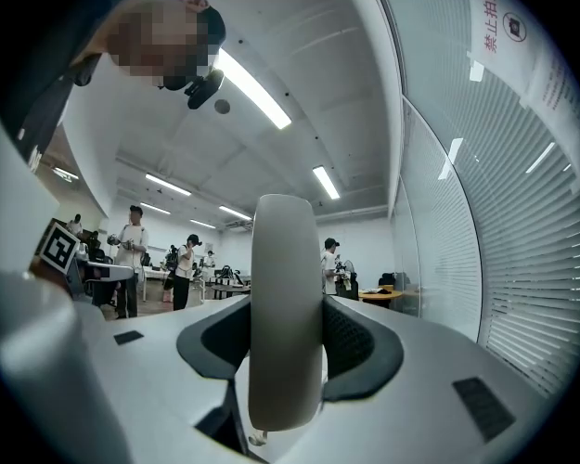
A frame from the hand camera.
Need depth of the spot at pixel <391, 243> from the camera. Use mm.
Around 3353 mm.
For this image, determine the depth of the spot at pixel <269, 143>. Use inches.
That's 105.6 in.
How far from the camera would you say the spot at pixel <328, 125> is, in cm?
Maybe 214.3 cm.
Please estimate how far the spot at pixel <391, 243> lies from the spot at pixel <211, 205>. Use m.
~6.483 m
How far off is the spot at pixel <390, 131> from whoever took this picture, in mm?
The depth is 1301 mm.
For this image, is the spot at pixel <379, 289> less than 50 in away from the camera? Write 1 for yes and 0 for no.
0
